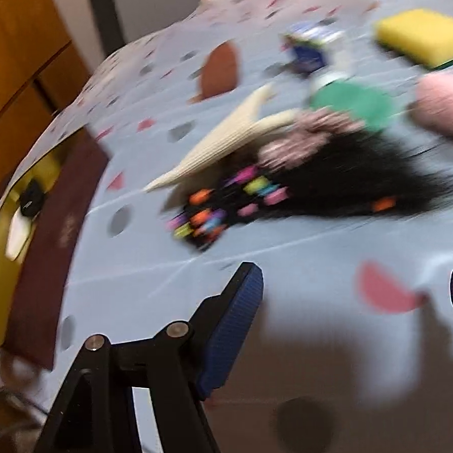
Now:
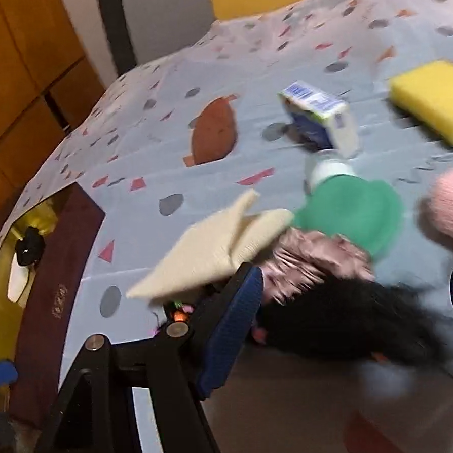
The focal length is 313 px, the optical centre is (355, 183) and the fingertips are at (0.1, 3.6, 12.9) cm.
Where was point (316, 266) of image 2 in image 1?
[323, 131]
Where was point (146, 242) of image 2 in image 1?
[157, 164]
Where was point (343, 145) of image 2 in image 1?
[340, 63]
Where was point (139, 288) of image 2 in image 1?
[157, 178]
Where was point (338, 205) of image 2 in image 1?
[339, 100]
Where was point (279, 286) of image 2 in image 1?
[289, 154]
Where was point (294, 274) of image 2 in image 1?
[303, 143]
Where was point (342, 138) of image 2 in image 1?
[339, 58]
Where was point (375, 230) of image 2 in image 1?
[371, 115]
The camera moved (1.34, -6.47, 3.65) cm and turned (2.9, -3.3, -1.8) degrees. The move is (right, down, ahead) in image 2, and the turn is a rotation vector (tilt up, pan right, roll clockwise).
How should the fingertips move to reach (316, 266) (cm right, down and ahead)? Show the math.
Same point in image 1: (323, 131)
Lens distortion: small
Without the rotation = (323, 131) rotated by (-2.9, 3.3, 1.8) degrees = (343, 147)
Disparity in y = 147 - 266 = -119 px
Pixels from centre = 147 - 183 = -36 px
Depth = (focal length × move down - pixels from centre × move ahead) / disparity = (313 × (-6.47) - (-36) × 3.65) / (-119) = (-2025.11 - (-131.4)) / (-119) = -1893.71 / (-119) = 15.9 cm
Right of the camera ≈ -2.1 cm
Down from the camera ≈ 4.4 cm
From the fingertips = (right, down, depth) - fingertips = (-2.1, 4.4, 15.9) - (0.1, 3.6, 12.9) = (-2.2, 0.8, 3.0) cm
Would the fingertips close on that exact spot? no
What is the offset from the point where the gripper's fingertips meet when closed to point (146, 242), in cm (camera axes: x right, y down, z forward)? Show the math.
Same point in image 1: (157, 164)
Lens distortion: too large to triangulate
Estimated depth ≈ 23.5 cm
Right of the camera ≈ -19.0 cm
Down from the camera ≈ 5.4 cm
From the fingertips = (right, down, depth) - fingertips = (-19.0, 5.4, 23.5) - (0.1, 3.6, 12.9) = (-19.1, 1.8, 10.6) cm
Would the fingertips close on that exact spot? no
